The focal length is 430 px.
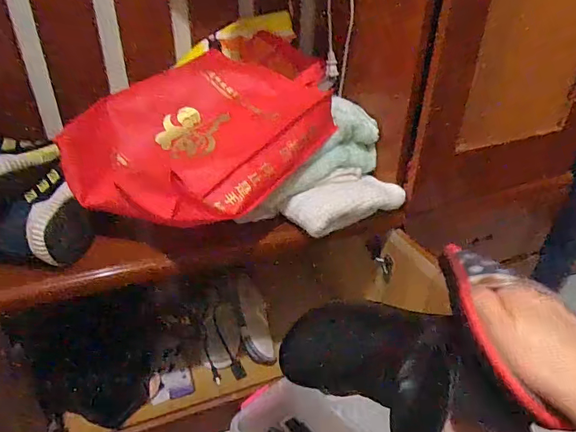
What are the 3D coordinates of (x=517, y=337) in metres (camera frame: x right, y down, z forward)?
(0.161, 0.085, 0.301)

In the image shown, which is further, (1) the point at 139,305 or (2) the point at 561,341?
(1) the point at 139,305

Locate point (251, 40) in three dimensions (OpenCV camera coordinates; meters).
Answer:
(-0.074, -0.360, 0.882)

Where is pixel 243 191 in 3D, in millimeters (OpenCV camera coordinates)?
(-64, -36, 624)

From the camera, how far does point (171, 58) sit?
88.2 centimetres

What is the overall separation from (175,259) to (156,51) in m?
0.433

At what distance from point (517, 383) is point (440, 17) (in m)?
0.558

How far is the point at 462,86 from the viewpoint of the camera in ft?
2.290

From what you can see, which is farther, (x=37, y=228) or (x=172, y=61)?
(x=172, y=61)

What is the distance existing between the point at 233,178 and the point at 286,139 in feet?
0.356

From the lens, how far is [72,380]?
0.810m

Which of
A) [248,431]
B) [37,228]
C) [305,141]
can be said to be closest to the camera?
[37,228]

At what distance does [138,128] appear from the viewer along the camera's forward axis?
0.725 metres

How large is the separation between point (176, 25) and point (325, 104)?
37.5 centimetres

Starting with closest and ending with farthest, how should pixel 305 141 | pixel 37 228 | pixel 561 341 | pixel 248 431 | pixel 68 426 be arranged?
pixel 561 341 → pixel 37 228 → pixel 305 141 → pixel 68 426 → pixel 248 431

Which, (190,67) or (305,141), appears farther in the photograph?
(190,67)

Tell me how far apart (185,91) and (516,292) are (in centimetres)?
65.5

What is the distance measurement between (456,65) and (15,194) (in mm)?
700

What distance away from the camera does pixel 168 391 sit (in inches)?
36.23

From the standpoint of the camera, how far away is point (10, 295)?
2.288 ft

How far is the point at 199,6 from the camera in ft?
2.823

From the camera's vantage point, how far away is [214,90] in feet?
2.553

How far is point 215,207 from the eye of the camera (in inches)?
24.08
